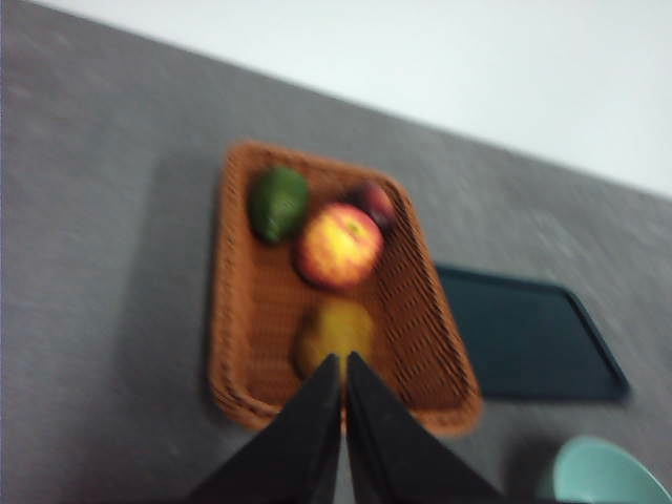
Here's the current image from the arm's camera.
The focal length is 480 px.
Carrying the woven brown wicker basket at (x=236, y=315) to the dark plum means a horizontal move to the right in the frame.
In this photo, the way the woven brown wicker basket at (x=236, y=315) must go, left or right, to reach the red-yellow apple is right.
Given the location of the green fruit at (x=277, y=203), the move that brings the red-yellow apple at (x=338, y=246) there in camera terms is 5.4 cm left, 3.8 cm up and 2.8 cm forward.
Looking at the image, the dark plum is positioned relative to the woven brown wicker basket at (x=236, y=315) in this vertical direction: up.
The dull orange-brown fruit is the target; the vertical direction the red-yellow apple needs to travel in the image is down.
